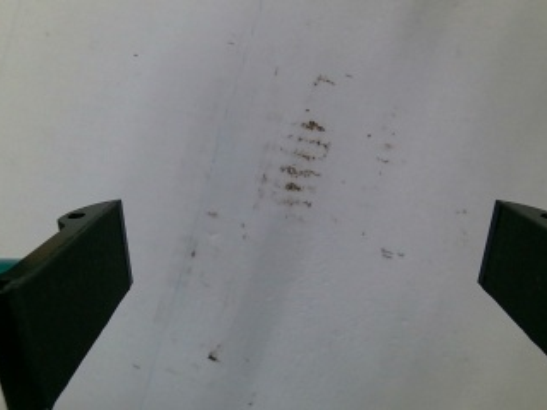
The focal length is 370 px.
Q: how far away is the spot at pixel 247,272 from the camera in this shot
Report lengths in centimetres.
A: Roughly 26.6cm.
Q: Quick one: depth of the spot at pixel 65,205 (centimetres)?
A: It's 27.5cm away.
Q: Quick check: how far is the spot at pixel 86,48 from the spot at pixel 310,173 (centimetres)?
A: It comes to 19.2cm.
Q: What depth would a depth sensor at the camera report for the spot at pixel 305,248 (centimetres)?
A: 26.4cm, roughly.
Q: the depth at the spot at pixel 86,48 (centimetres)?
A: It's about 27.6cm away.
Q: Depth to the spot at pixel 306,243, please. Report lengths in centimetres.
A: 26.4cm or so.
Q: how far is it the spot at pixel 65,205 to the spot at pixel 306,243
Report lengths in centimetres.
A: Roughly 18.1cm in a straight line.
